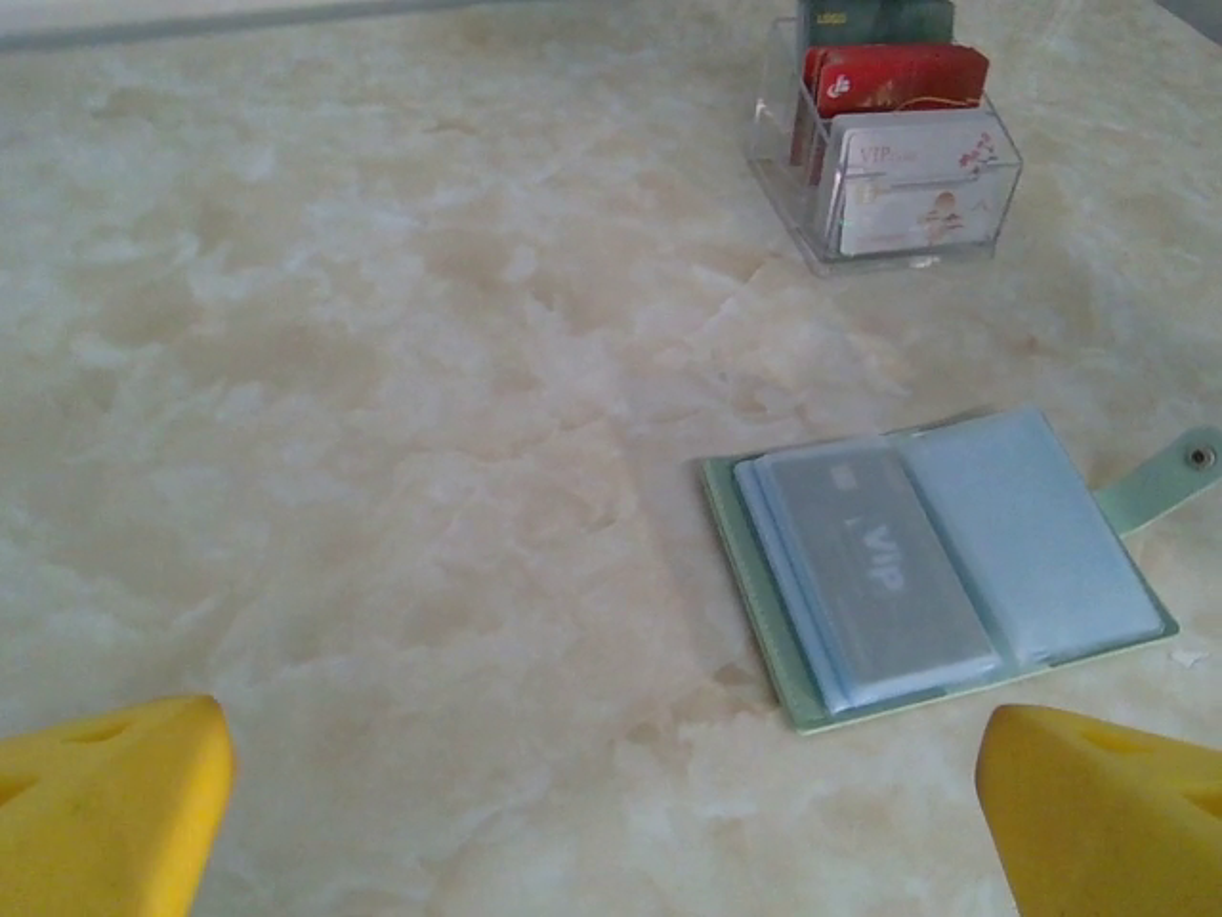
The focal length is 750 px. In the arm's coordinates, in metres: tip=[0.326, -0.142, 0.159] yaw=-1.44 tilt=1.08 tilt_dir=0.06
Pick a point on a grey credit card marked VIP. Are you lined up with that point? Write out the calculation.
Grey credit card marked VIP: at (877, 566)
Where the gripper would land, going straight down: (526, 881)
Error right in the picture ≈ 0.117 m
Error up in the picture ≈ 0.100 m
Picture right, in the arm's axes = (cos(yaw), sin(yaw)) = (cos(-1.44), sin(-1.44)) = (0.130, -0.991)
Picture up, in the arm's axes = (-sin(yaw), cos(yaw)) = (0.991, 0.130)
Move = error right × picture right + error up × picture up = 0.117 × (0.130, -0.991) + 0.100 × (0.991, 0.130) = (0.114, -0.103) m
Target = tip + move = (0.326, -0.142) + (0.114, -0.103) = (0.440, -0.245) m
Distance to move = √(0.114² + (-0.103)²) = 0.154 m
Lined up (within 0.02 m)? 0.154 ≥ 0.02, so no
